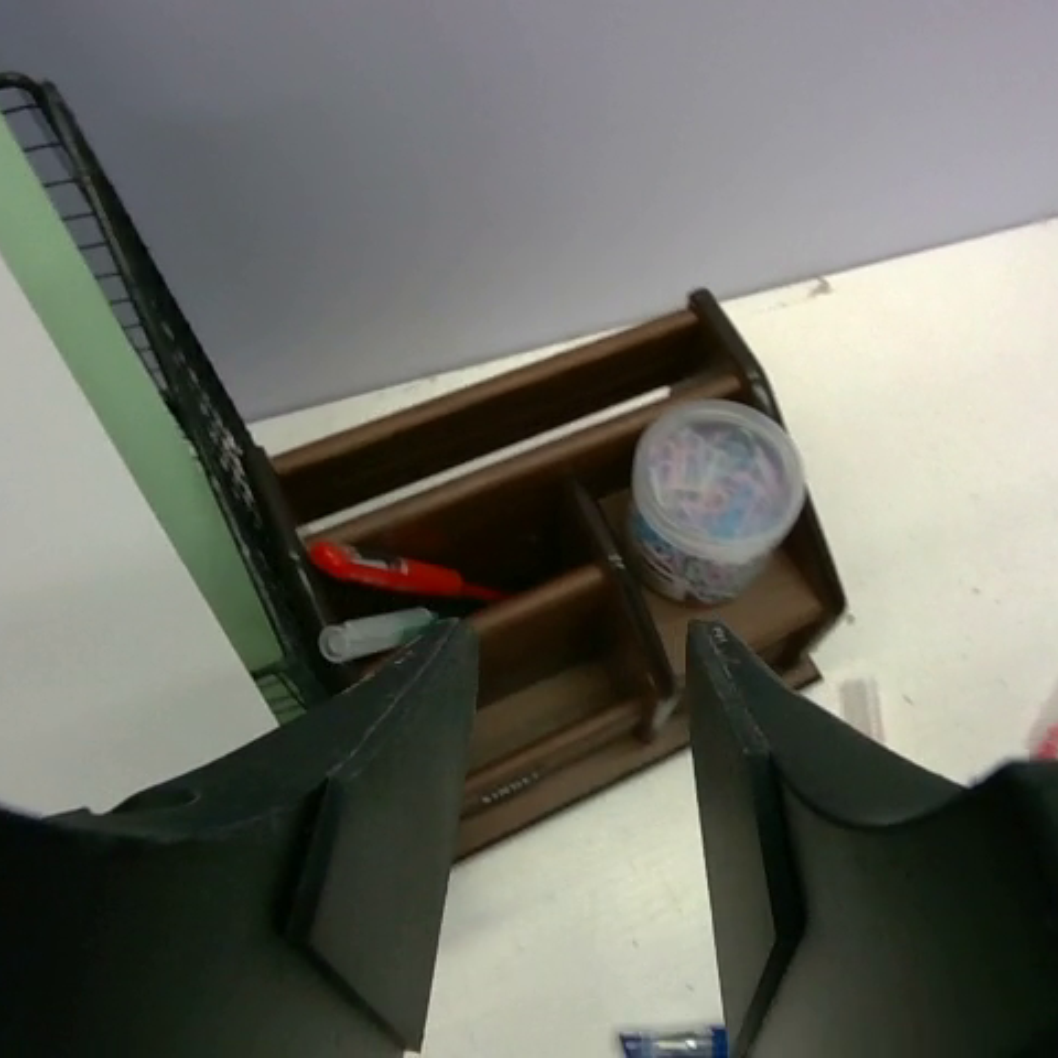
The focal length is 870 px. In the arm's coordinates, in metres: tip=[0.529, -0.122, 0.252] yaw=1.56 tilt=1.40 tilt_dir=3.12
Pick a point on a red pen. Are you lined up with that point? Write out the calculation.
Red pen: at (378, 571)
Spot straight below the gripper: (563, 867)
Gap right in the image ~ -0.067 m
Gap up in the image ~ 0.075 m
Image right, in the arm's axes = (cos(yaw), sin(yaw)) = (cos(1.56), sin(1.56)) = (0.011, 1.000)
Image up, in the arm's axes = (-sin(yaw), cos(yaw)) = (-1.000, 0.011)
Move = gap right * image right + gap up * image up = -0.067 * (0.011, 1.000) + 0.075 * (-1.000, 0.011) = (-0.076, -0.066) m
Goal = tip + move = (0.529, -0.122) + (-0.076, -0.066) = (0.453, -0.188) m
Distance to move = sqrt((-0.076)**2 + (-0.066)**2) = 0.101 m
Lined up (within 0.02 m)? 0.101 >= 0.02, so no
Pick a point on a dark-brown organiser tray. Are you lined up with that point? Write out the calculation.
Dark-brown organiser tray: at (578, 649)
Spot straight below the gripper: (563, 867)
Gap right in the image ~ 0.004 m
Gap up in the image ~ 0.080 m
Image right, in the arm's axes = (cos(yaw), sin(yaw)) = (cos(1.56), sin(1.56)) = (0.011, 1.000)
Image up, in the arm's axes = (-sin(yaw), cos(yaw)) = (-1.000, 0.011)
Move = gap right * image right + gap up * image up = 0.004 * (0.011, 1.000) + 0.080 * (-1.000, 0.011) = (-0.080, 0.005) m
Goal = tip + move = (0.529, -0.122) + (-0.080, 0.005) = (0.449, -0.117) m
Distance to move = sqrt((-0.080)**2 + 0.005**2) = 0.080 m
Lined up (within 0.02 m)? 0.080 >= 0.02, so no
